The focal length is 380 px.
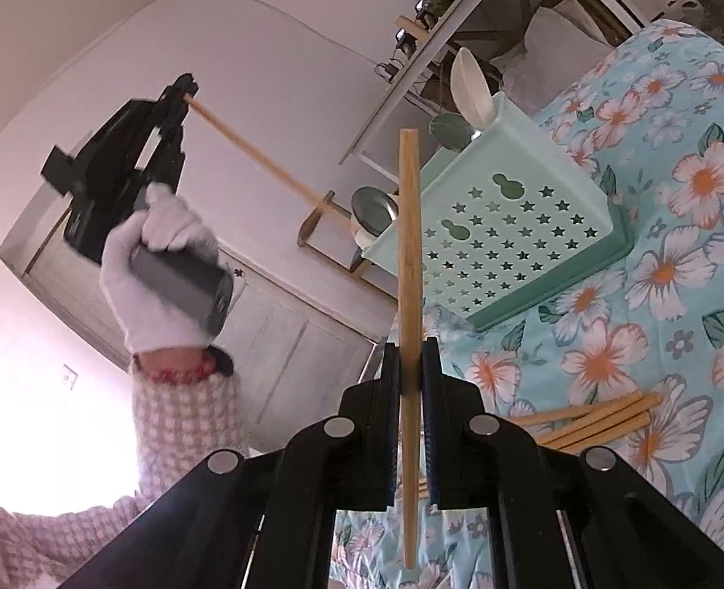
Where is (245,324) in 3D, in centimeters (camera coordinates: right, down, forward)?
(-62.7, 16.9, 197.2)

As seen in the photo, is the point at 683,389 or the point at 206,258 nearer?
the point at 683,389

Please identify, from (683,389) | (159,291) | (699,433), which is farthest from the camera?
(159,291)

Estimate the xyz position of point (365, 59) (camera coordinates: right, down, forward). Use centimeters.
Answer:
(-1.5, -176.1, 247.1)

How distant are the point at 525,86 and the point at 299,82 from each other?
1.599 m

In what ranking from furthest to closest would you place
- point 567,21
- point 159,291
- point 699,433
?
point 567,21, point 159,291, point 699,433

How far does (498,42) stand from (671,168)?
1982 millimetres

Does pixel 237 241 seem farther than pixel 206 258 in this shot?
Yes

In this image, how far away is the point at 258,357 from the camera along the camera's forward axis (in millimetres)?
1957

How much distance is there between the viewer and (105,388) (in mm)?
1419

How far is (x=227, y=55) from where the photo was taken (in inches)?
82.52

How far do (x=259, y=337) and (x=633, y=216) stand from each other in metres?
1.935

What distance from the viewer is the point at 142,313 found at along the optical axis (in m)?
0.222

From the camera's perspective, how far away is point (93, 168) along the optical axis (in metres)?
0.200

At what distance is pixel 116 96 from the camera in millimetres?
1770

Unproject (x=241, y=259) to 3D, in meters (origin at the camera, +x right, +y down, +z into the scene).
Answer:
(-0.657, -0.181, 1.981)

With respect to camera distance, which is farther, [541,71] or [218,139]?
[218,139]

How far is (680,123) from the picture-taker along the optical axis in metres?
0.196

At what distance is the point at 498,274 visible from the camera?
303 millimetres

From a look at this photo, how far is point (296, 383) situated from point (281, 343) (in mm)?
226

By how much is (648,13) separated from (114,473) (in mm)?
3122

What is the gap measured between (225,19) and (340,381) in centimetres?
267.4

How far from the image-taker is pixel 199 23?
2.065 meters
